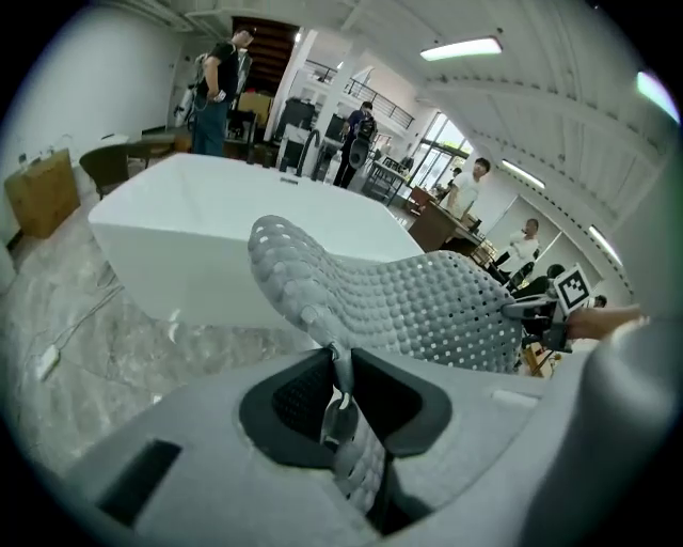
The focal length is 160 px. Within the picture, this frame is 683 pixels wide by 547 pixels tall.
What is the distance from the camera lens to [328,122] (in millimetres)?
2234

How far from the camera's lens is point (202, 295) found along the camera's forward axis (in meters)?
0.497

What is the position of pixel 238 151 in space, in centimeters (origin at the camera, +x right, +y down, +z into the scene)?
(-176.7, -205.5, 213.7)

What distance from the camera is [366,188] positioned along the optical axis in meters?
3.444

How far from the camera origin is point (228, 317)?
63.4 centimetres

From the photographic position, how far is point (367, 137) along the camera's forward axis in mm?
2070

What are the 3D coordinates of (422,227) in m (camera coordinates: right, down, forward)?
(0.913, -0.478, 1.660)

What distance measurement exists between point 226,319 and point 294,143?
2.666m

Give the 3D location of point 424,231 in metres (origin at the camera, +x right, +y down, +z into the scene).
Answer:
(0.924, -0.424, 1.637)

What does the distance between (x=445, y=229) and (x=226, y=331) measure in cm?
191.2

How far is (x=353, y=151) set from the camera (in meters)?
2.151

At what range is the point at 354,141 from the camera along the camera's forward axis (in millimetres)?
2062

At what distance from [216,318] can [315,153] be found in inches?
120.15

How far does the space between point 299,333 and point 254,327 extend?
23.8cm

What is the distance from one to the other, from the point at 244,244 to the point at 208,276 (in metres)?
0.198

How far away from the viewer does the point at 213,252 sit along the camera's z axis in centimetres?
40.0

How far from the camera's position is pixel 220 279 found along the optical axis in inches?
18.61

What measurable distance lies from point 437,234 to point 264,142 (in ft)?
11.072
